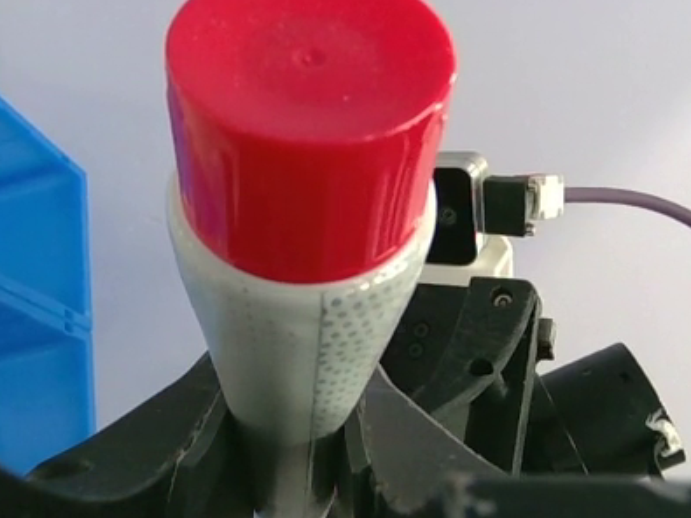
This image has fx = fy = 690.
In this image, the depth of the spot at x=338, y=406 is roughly 8.9 cm.
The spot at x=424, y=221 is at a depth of 7.2 cm.
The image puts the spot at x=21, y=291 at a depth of 46.7 cm.
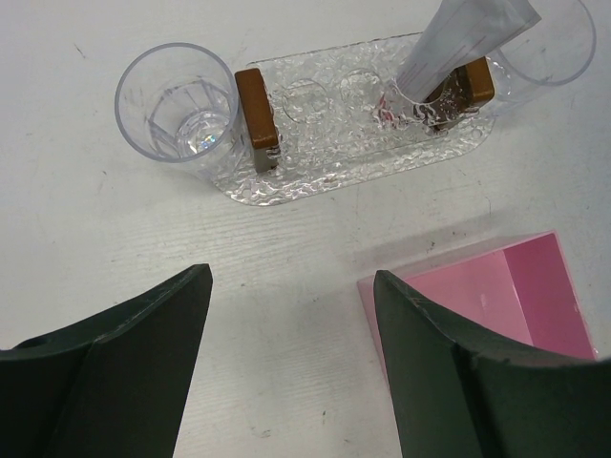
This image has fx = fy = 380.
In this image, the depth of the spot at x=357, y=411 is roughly 33.4 cm.
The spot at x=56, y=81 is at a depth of 33.5 cm.
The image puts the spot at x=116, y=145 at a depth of 33.5 cm.
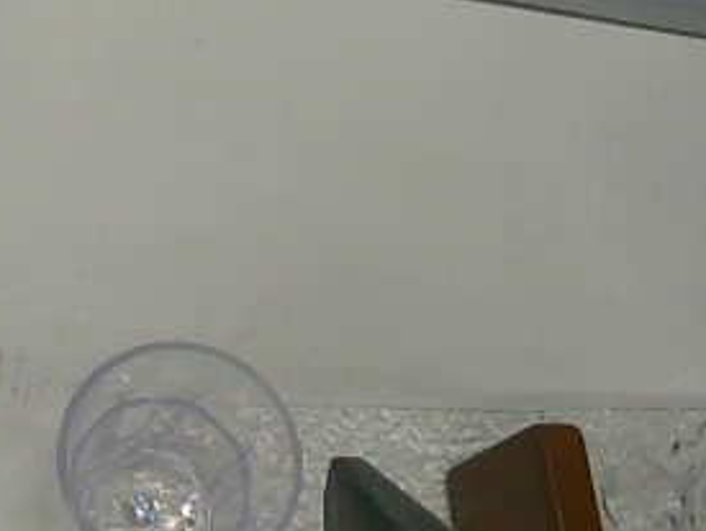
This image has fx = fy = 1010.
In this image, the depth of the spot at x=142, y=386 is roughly 36.5 cm.
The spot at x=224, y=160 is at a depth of 49.4 cm.
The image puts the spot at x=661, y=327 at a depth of 53.8 cm.
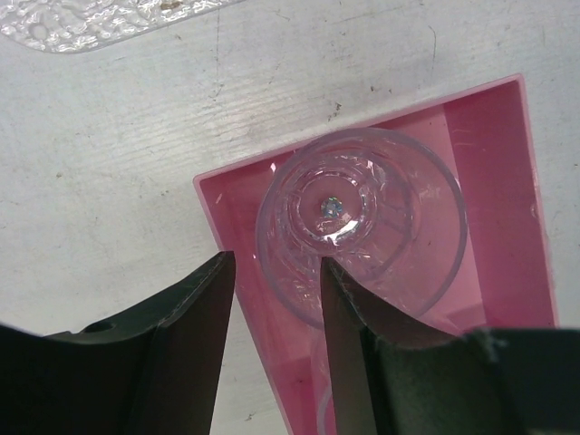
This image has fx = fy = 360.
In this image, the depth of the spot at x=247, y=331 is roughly 25.0 cm.
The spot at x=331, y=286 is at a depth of 11.1 cm.
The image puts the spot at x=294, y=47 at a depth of 21.2 cm.
